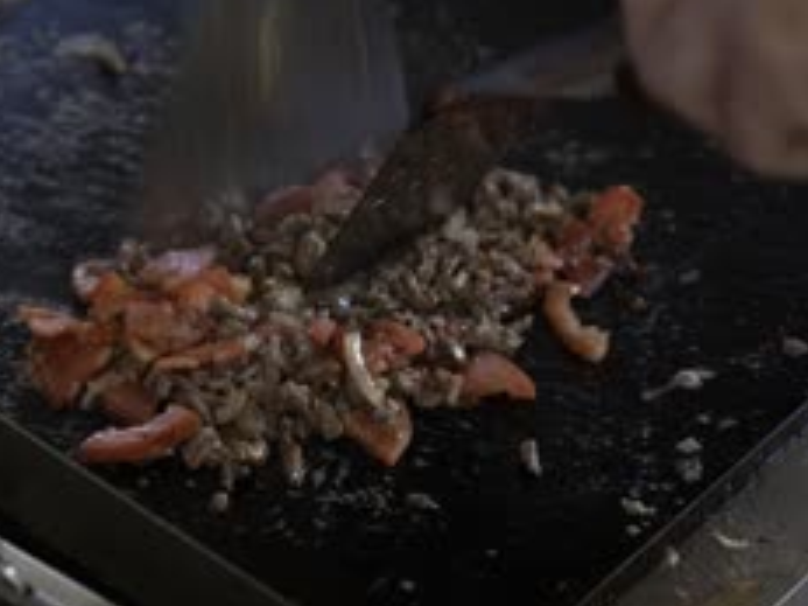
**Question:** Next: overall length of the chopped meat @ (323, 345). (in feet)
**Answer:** Roughly 0.8 feet at its longest.

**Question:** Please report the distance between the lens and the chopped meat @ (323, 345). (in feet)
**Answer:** Maybe 5.5 feet.

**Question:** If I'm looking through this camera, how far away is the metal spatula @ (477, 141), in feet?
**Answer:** Around 5.5 feet.

